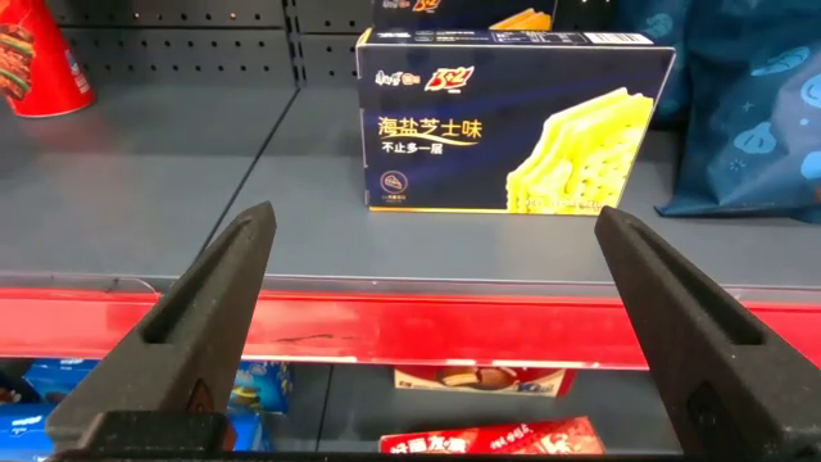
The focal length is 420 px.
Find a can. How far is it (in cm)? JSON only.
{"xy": [44, 82], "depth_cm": 39.3}
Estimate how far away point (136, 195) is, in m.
0.303
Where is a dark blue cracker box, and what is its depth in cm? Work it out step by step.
Position in the image: (508, 113)
Endpoints: (362, 119), (646, 125)
Apparent size = sqrt((646 - 362)^2 + (125 - 119)^2) = 284 px
Actual size: about 16.2 cm
Depth = focal length * actual size / apparent size = 420 * 16.2 / 284 = 24.0 cm
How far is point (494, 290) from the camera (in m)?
0.231
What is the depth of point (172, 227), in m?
0.272
